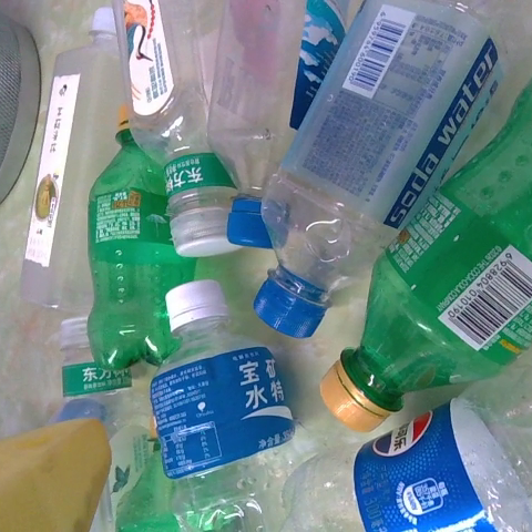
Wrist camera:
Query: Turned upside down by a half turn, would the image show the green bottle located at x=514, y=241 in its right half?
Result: No
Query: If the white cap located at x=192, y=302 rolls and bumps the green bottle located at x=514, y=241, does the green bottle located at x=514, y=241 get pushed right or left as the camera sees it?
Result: Right
